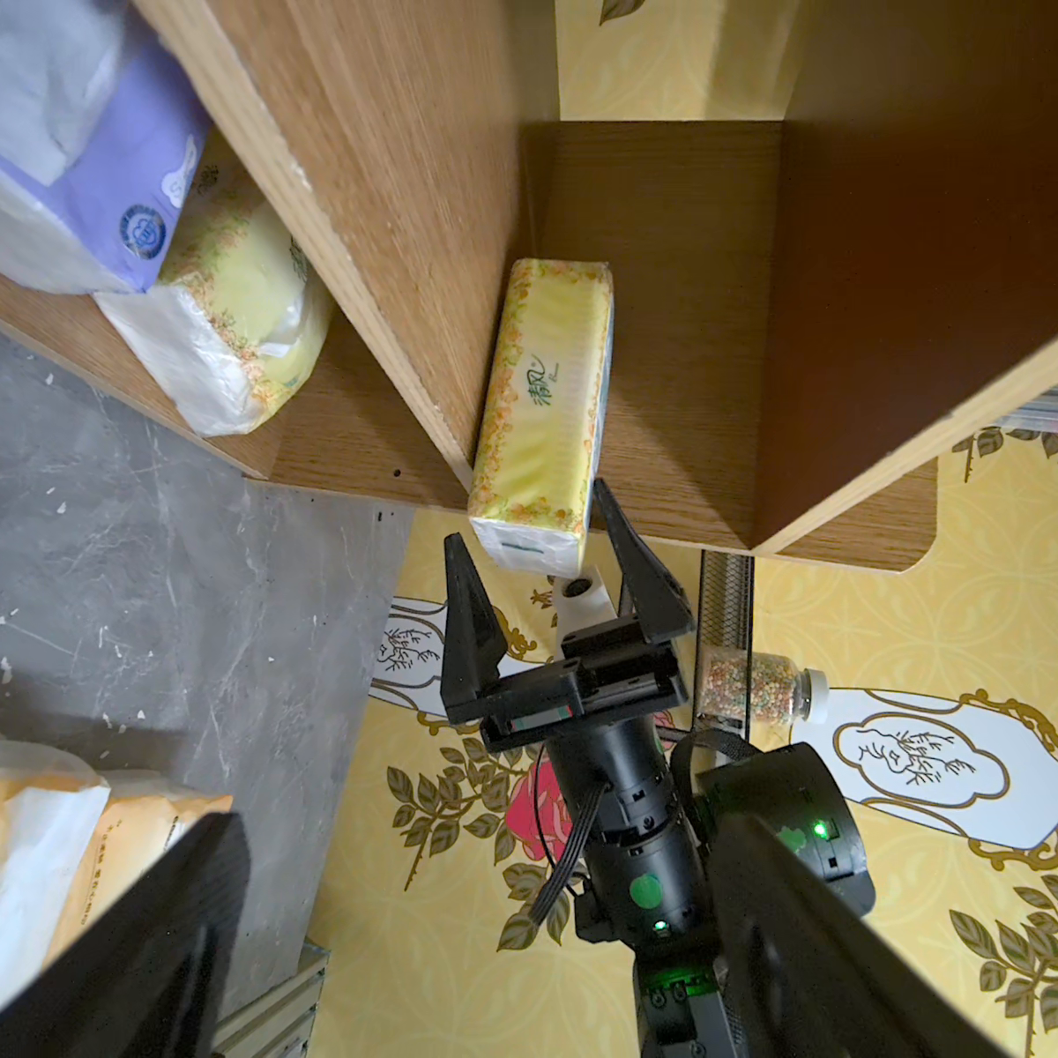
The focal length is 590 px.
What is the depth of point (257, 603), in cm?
42.5
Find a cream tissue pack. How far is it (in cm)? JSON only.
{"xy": [545, 409], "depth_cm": 26.1}
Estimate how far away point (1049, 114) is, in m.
0.13
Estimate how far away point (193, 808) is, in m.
0.30
